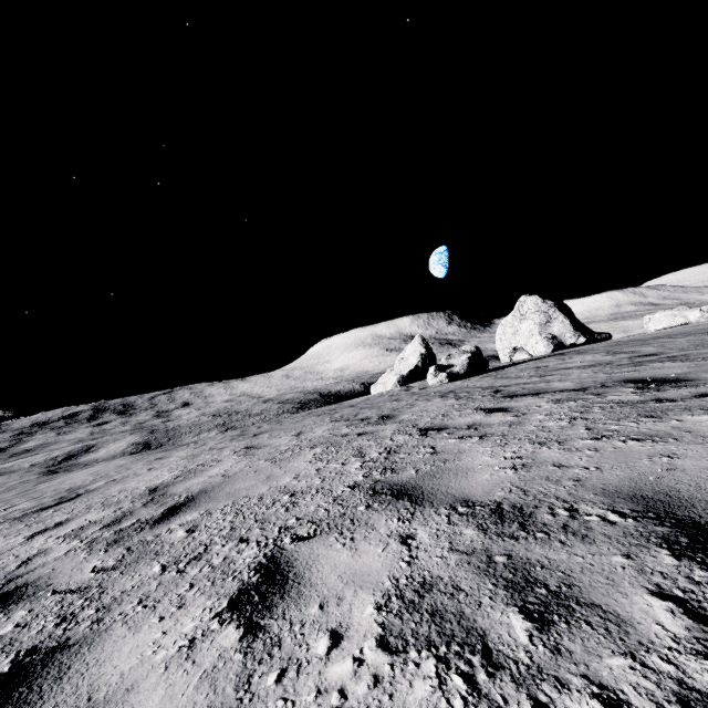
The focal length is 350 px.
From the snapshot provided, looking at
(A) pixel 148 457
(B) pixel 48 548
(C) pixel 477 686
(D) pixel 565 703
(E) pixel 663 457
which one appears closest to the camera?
(D) pixel 565 703

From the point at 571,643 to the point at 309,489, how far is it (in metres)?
2.45

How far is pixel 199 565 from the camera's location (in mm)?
2182

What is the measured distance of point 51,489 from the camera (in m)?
8.51

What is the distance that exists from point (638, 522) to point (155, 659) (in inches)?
82.5

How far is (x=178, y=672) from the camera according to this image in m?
1.32

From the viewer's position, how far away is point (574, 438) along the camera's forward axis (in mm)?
2902

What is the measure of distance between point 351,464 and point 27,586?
2.66 m

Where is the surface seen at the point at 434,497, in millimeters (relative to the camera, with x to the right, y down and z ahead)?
(533, 952, 2354)

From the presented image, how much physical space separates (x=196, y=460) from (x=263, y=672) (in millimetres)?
6624

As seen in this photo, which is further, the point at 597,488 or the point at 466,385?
the point at 466,385

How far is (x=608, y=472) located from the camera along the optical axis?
2.10 m

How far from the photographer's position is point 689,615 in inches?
40.9

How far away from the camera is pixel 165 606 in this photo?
71.0 inches

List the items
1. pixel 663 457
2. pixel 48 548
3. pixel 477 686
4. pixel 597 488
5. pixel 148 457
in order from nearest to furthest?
pixel 477 686 → pixel 597 488 → pixel 663 457 → pixel 48 548 → pixel 148 457

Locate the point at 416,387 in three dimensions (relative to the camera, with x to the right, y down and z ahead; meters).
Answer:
(2.67, 1.44, 15.13)

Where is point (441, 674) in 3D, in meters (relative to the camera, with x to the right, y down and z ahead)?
(0.26, 0.95, 1.05)

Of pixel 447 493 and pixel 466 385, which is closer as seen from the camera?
pixel 447 493

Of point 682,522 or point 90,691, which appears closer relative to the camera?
point 90,691

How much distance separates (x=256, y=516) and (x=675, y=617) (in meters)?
2.55

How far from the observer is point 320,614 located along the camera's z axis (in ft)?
4.75

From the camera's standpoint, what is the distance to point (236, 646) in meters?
1.38

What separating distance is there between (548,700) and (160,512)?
3.80 m
